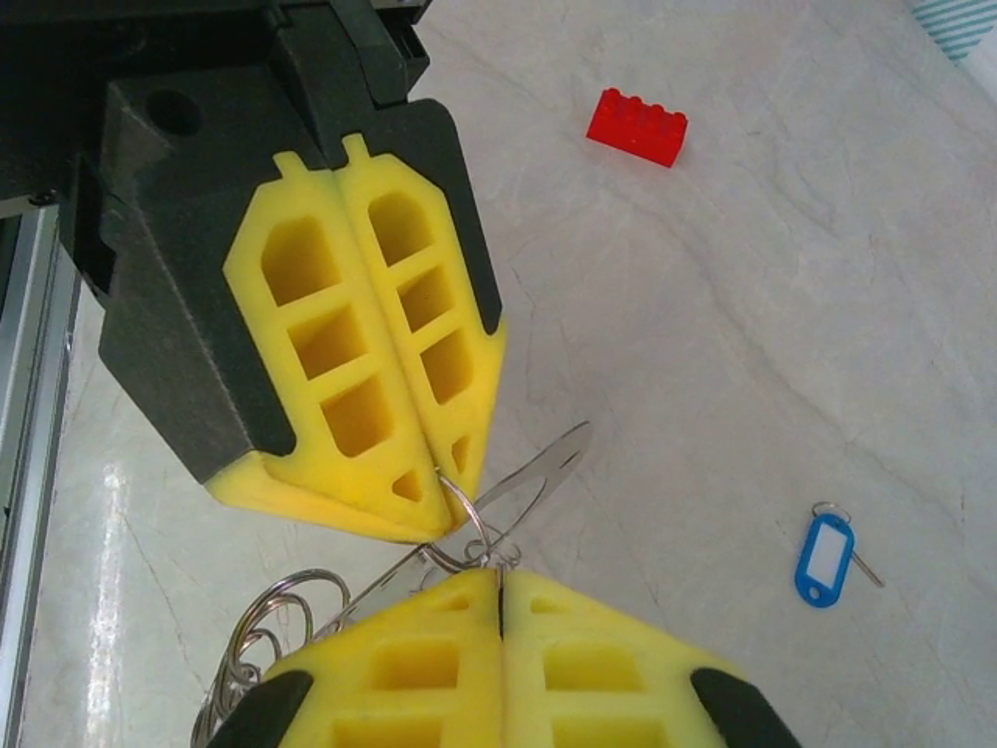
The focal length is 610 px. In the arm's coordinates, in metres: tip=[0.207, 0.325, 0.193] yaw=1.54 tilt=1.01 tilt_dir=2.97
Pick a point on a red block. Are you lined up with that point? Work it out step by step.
Red block: pixel (631, 125)
Where the gripper would land, going straight down: (406, 689)
Offset right in the picture ≈ 0.128 m
Offset up in the picture ≈ 0.341 m
Picture right, in the arm's axes = (cos(yaw), sin(yaw)) = (cos(1.54), sin(1.54)) = (0.031, 1.000)
Picture up, in the arm's axes = (-sin(yaw), cos(yaw)) = (-1.000, 0.031)
Move = offset right × picture right + offset up × picture up = 0.128 × (0.031, 1.000) + 0.341 × (-1.000, 0.031) = (-0.337, 0.139) m
Target = tip + move = (0.207, 0.325) + (-0.337, 0.139) = (-0.130, 0.464) m
Distance to move = √((-0.337)² + 0.139²) = 0.365 m
Lined up (within 0.02 m)? 0.365 ≥ 0.02, so no
